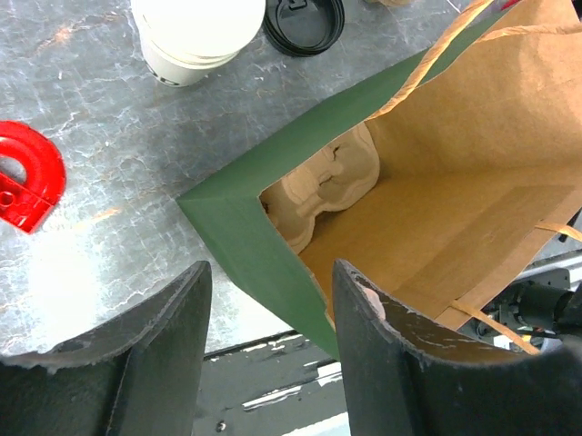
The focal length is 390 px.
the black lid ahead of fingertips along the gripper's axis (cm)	35
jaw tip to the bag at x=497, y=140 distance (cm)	23
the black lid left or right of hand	right
